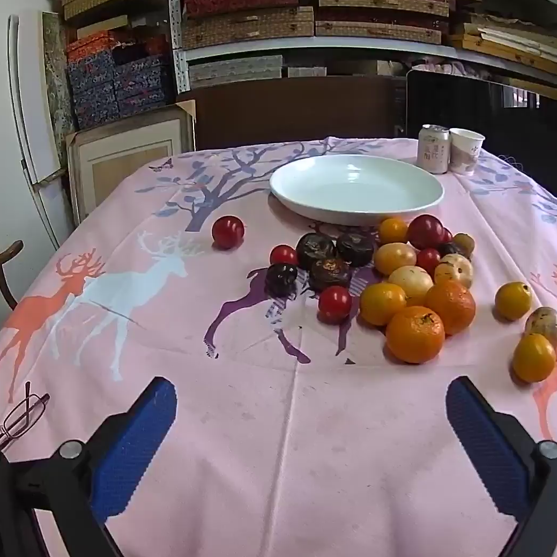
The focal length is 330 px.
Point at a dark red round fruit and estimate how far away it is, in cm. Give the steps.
Position in the image: (227, 231)
Edges: (228, 216), (228, 249)
Apparent size = 249 - 216 = 33 px
True size ~ 3.9 cm
Distance from the camera = focal length * true size / apparent size = 330 * 3.9 / 33 = 39.0 cm
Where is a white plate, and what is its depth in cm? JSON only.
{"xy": [334, 188], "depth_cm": 50.9}
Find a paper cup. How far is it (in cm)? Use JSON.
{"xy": [465, 145], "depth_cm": 54.1}
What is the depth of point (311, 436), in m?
0.204
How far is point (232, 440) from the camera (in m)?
0.201
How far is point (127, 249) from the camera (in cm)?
38.2
